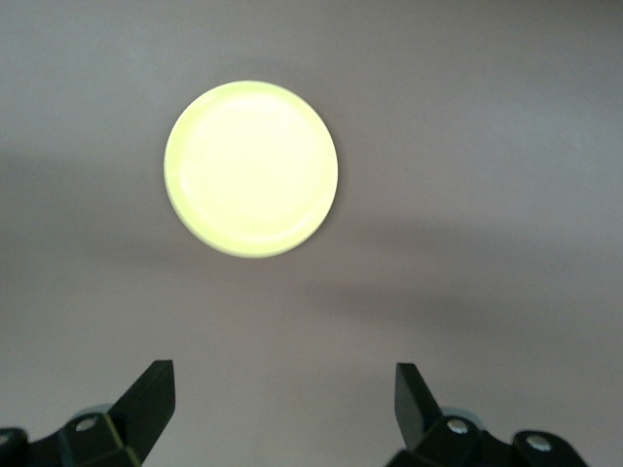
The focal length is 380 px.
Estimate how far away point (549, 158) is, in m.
0.413
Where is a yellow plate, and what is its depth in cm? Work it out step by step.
Pixel: (251, 161)
Edge pixels: (251, 81), (251, 256)
Size in pixels = 256 - 81 = 175 px
True size ≈ 19.0 cm
Depth = focal length · true size / size in pixels = 380 · 19.0 / 175 = 41.3 cm
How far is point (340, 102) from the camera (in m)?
0.403
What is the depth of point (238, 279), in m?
0.450
